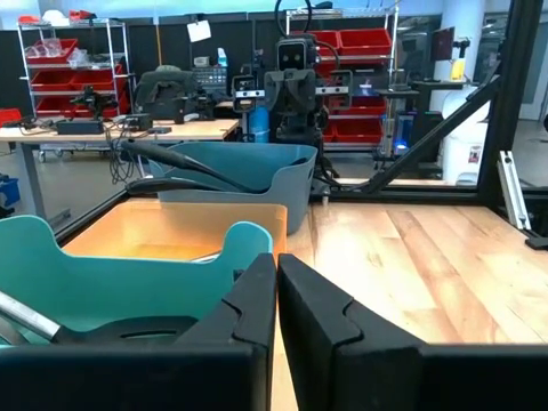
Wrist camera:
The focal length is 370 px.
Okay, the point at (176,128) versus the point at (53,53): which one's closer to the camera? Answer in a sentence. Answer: The point at (176,128) is nearer.
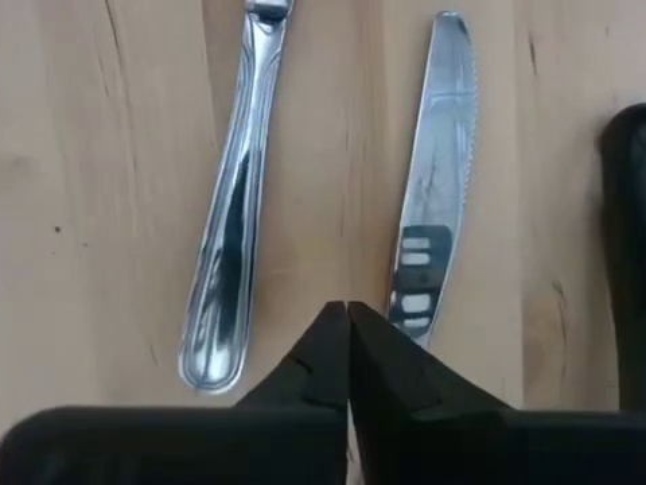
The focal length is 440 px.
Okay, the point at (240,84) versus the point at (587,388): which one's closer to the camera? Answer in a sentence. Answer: The point at (240,84) is nearer.
